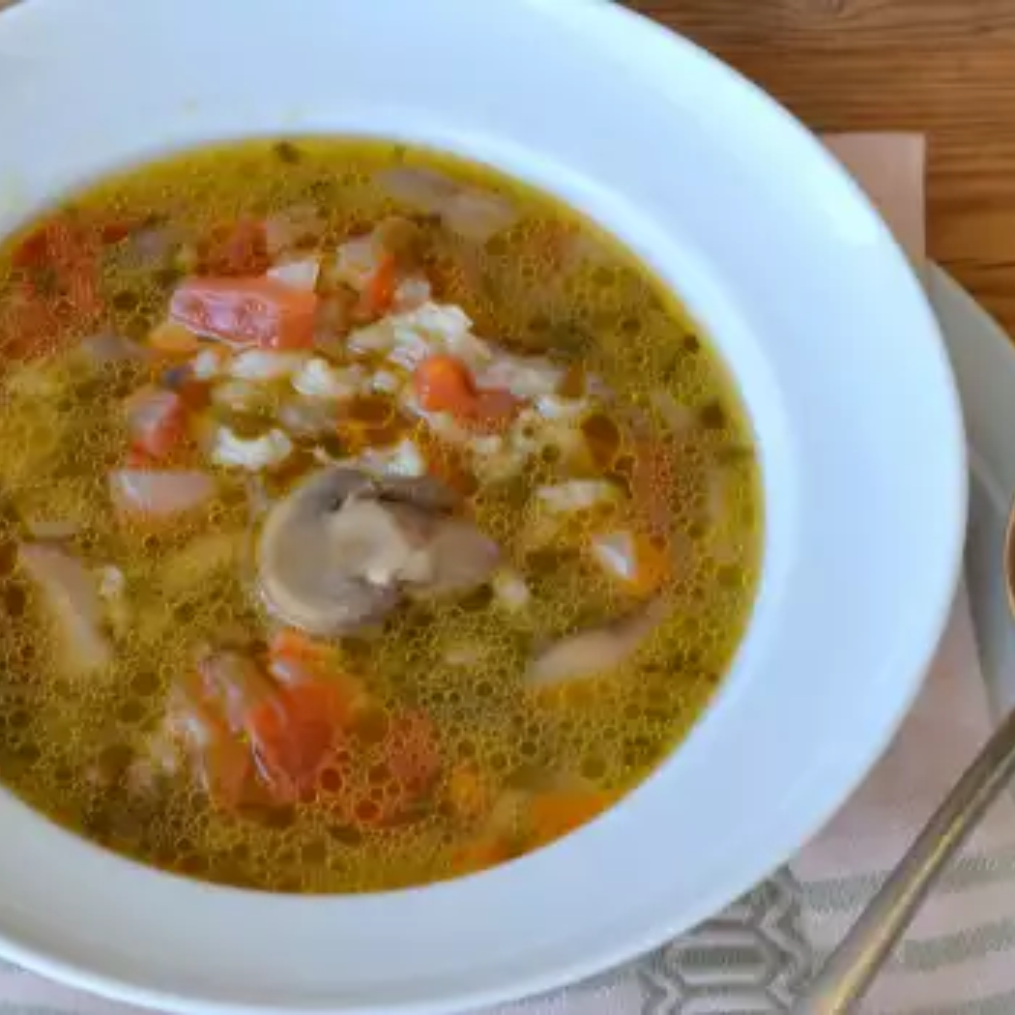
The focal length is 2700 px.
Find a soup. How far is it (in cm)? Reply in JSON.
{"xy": [317, 514], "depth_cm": 46.9}
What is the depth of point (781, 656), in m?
0.45
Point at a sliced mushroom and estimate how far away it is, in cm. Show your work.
Position in the image: (366, 549)
Edge pixels: (259, 564), (491, 540)
Span in the image = sqrt((491 - 259)^2 + (564 - 540)^2) = 233 px
True span ≈ 4.0 cm
Depth = focal length * true span / span in the image = 2700 * 4.0 / 233 = 46.4 cm
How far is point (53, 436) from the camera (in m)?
0.48
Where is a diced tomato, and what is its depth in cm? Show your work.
Position in the image: (247, 311)
Edge pixels: (169, 300), (311, 320)
Span in the image = sqrt((311 - 169)^2 + (320 - 300)^2) = 143 px
True span ≈ 2.6 cm
Depth = focal length * true span / span in the image = 2700 * 2.6 / 143 = 49.1 cm
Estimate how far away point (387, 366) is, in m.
0.49
